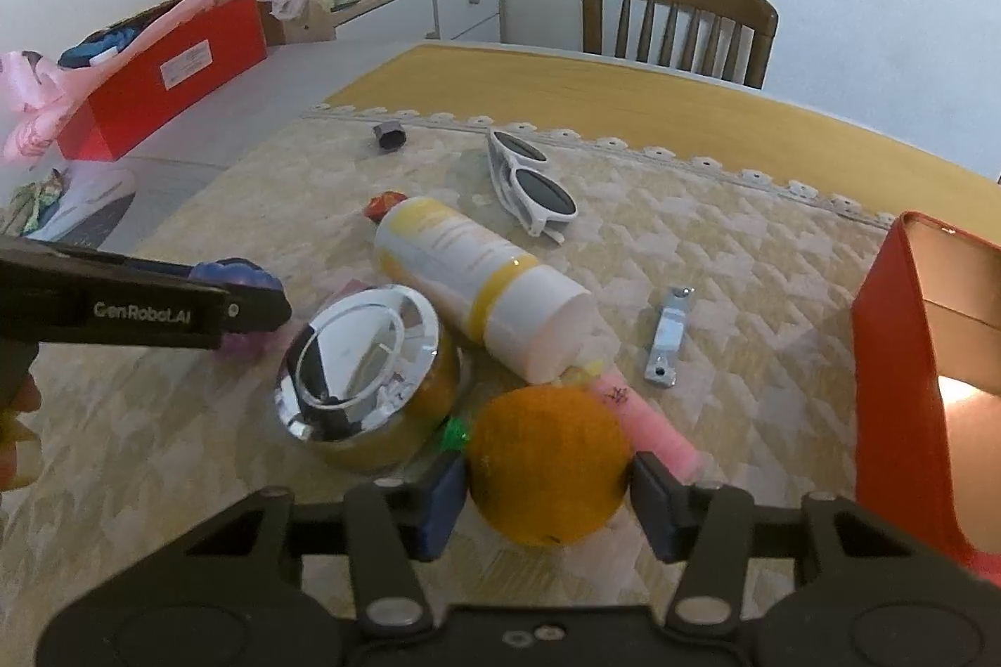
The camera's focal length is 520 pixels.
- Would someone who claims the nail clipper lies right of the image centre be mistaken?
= no
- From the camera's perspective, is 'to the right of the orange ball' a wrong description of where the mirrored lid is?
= yes
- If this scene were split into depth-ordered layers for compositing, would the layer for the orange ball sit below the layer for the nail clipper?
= no
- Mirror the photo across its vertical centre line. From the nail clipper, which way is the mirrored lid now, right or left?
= right
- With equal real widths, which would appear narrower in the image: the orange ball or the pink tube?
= the pink tube
